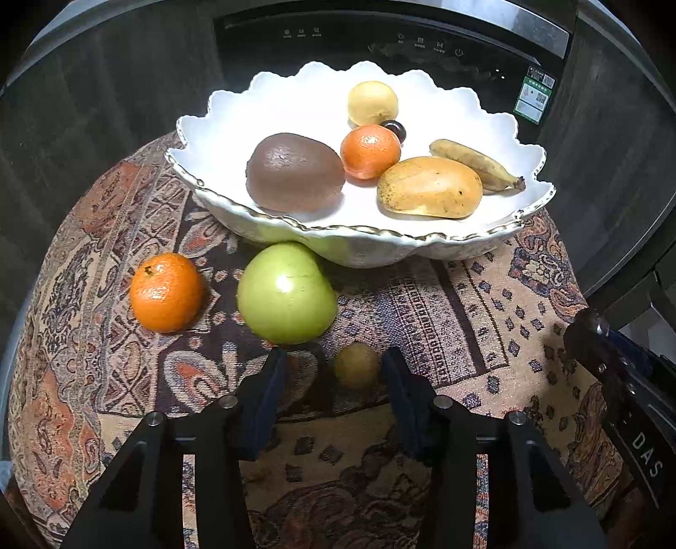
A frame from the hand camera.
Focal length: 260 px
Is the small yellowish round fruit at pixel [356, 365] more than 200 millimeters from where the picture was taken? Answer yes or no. no
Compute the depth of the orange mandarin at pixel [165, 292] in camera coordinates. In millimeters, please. 115 millimeters
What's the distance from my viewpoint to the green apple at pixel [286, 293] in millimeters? 106 millimeters
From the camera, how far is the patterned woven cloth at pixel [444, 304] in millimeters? 146 millimeters
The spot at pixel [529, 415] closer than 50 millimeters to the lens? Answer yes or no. no
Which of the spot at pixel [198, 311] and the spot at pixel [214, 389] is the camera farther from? the spot at pixel [198, 311]
